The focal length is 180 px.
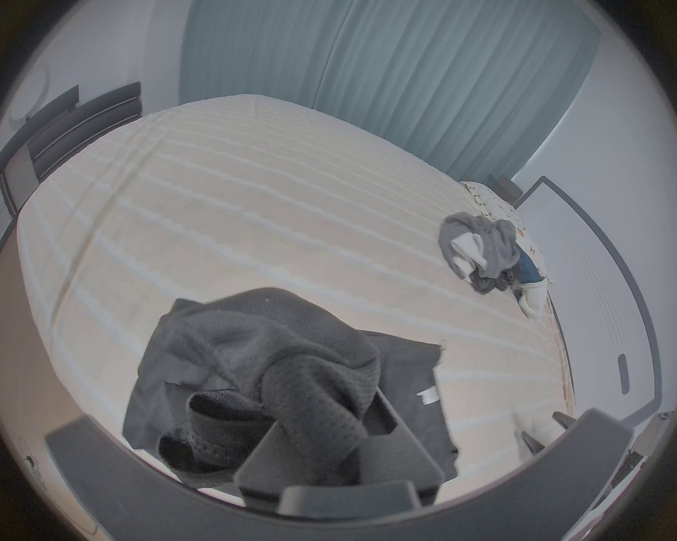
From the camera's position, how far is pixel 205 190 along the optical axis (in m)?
0.268

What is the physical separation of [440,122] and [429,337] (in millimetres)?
1521

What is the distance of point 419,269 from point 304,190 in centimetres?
28.1

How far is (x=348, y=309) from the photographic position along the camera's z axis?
0.238 m

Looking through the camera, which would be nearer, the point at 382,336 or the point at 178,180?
the point at 382,336

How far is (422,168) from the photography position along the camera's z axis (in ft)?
2.747

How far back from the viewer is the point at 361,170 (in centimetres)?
51.3

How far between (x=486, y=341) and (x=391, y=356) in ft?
0.836

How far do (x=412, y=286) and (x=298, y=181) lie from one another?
314mm

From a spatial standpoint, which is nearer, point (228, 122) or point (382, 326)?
point (382, 326)

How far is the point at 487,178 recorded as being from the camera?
118.7cm

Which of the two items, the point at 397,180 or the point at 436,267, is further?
the point at 397,180

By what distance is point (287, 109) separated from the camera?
2.496 feet

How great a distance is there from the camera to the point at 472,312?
32.4cm

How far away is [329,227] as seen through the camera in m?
0.315

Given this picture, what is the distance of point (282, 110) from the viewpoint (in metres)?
0.724

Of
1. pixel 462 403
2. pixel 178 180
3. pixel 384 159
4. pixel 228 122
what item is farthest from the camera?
pixel 384 159

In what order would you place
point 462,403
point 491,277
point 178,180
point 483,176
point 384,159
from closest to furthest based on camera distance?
point 462,403, point 178,180, point 491,277, point 384,159, point 483,176

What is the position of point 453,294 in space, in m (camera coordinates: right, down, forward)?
(0.235, 0.050, 0.333)

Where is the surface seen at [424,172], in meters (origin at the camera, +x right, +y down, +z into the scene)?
(0.424, -0.485, 0.788)

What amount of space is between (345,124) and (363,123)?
1.359 feet

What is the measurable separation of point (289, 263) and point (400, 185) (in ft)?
1.604

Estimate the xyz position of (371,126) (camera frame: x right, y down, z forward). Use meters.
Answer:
(0.254, -1.102, 1.162)
